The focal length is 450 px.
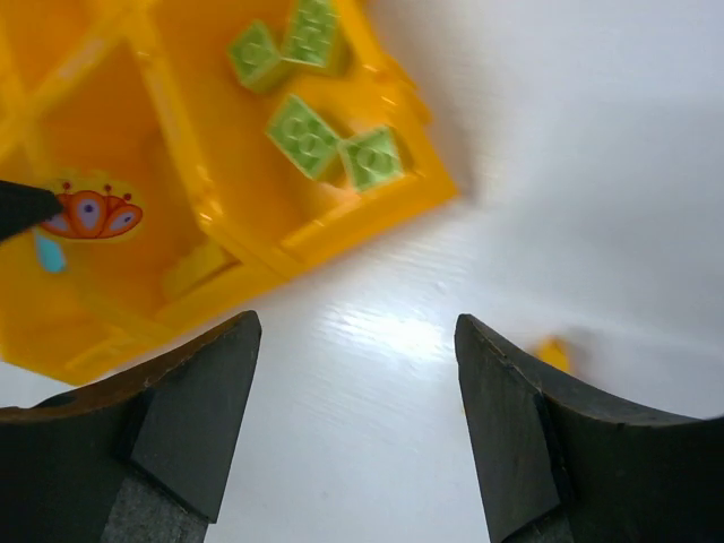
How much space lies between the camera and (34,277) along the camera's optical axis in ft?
1.212

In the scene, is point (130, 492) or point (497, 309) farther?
point (497, 309)

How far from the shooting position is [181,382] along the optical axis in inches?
3.67

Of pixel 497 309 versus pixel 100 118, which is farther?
pixel 100 118

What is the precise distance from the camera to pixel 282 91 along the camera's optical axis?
302 mm

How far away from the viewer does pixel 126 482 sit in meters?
0.073

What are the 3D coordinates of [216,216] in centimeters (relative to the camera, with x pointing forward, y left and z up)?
(23.7, 8.3, 2.8)

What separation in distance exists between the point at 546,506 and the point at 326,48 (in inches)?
10.53

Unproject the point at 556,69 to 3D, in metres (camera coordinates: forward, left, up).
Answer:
(0.236, -0.099, 0.107)

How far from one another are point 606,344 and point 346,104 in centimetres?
20.8

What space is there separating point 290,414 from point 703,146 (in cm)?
29.7

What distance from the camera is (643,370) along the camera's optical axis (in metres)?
0.230

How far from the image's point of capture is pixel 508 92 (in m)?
0.247

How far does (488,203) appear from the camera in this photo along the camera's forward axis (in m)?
0.256

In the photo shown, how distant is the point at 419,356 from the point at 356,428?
70 millimetres

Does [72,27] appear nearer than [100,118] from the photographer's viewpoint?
No

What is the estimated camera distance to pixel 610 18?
224 millimetres
